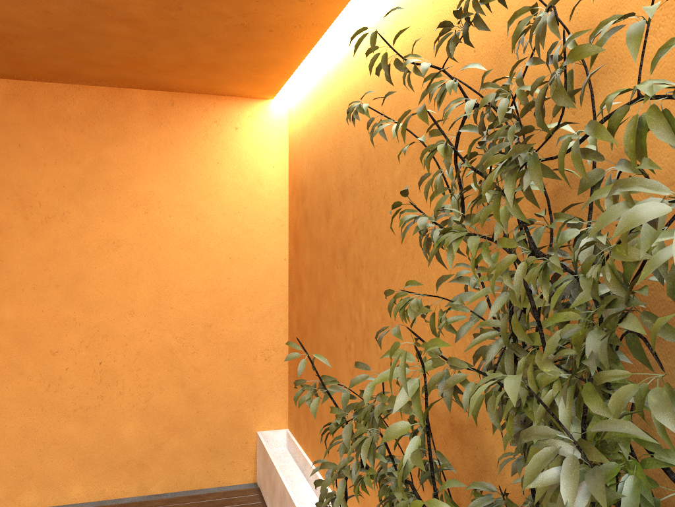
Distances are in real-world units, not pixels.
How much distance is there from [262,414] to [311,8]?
10.00 feet

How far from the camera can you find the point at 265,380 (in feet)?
15.1

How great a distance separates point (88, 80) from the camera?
160 inches

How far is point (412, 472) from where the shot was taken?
2365mm

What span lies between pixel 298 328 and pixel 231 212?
103 centimetres

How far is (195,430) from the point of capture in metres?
4.44

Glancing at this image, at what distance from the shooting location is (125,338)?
4290 mm

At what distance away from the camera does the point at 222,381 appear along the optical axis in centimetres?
450

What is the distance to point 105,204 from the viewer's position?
167 inches

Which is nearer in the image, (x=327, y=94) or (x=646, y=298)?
(x=646, y=298)

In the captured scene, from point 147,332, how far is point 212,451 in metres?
1.04

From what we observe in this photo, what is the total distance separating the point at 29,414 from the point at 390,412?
11.8ft

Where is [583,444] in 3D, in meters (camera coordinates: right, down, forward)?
(0.36, 0.28, 0.86)

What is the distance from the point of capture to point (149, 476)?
4.35 metres

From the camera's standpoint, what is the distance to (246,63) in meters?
3.67

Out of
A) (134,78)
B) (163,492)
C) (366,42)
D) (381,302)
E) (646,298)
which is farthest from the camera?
(163,492)

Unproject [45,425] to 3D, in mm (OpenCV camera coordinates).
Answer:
(-2070, 1216, 4139)

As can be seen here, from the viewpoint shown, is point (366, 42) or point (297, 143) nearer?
point (366, 42)

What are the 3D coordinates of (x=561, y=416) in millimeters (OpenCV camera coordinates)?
(339, 247, 885)

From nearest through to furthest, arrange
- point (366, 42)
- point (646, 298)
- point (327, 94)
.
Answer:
point (646, 298)
point (366, 42)
point (327, 94)

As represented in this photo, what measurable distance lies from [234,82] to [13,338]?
2356 mm

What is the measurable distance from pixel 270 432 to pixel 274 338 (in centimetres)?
74

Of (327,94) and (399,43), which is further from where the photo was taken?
(327,94)
